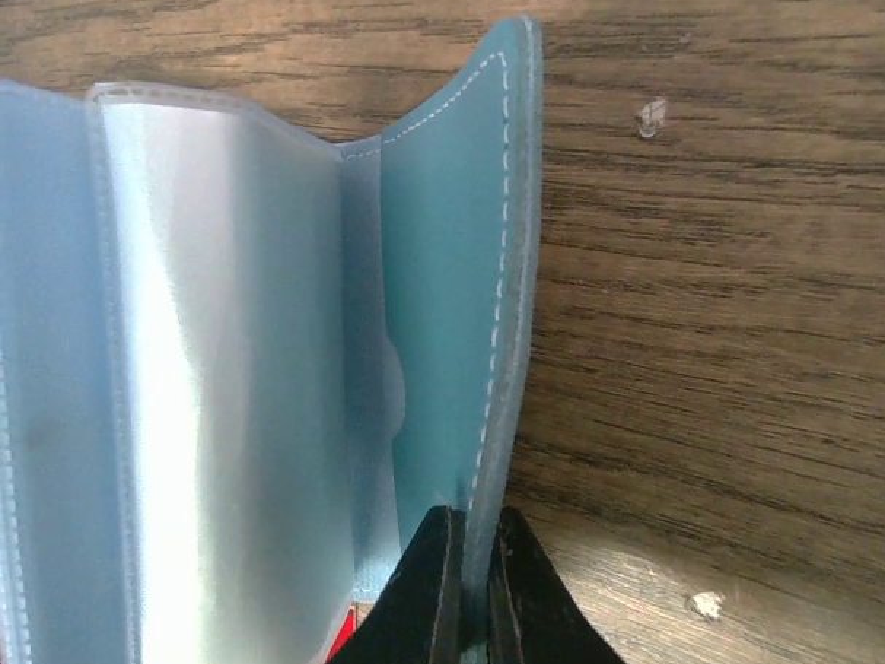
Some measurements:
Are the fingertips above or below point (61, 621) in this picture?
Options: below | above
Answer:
above
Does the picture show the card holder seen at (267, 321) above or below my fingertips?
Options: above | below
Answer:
above
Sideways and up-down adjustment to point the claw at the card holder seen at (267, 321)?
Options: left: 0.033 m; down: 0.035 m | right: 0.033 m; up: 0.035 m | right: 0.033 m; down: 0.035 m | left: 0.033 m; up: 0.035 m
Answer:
left: 0.033 m; up: 0.035 m
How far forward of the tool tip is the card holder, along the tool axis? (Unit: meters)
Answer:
0.011 m
